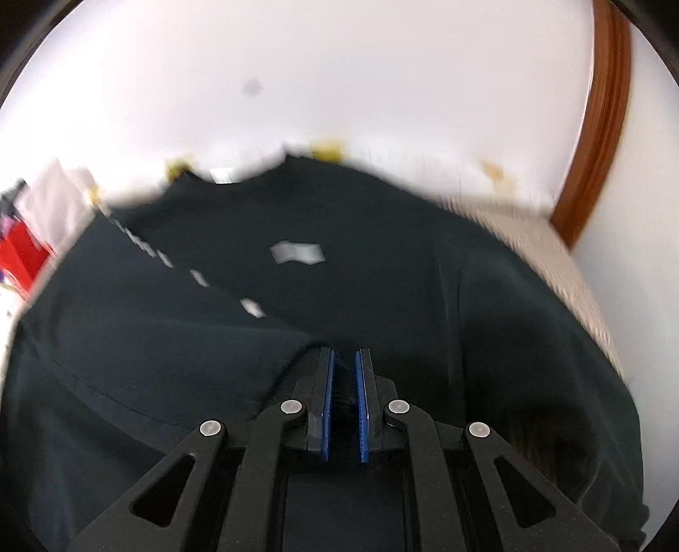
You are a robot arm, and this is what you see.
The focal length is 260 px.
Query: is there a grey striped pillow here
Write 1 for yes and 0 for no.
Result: 0
